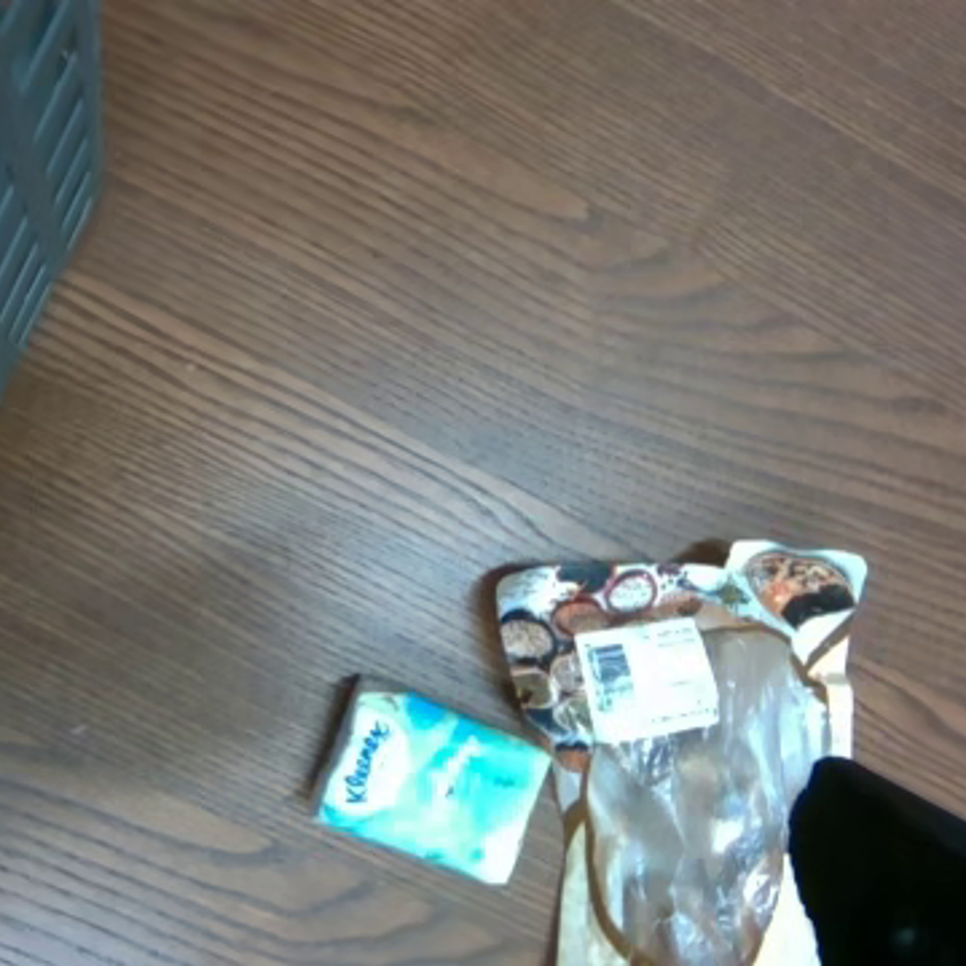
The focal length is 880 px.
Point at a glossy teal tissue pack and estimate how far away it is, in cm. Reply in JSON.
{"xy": [430, 779], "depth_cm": 30.9}
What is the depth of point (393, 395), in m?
0.35
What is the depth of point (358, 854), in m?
0.33
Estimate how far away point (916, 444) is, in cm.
38.5
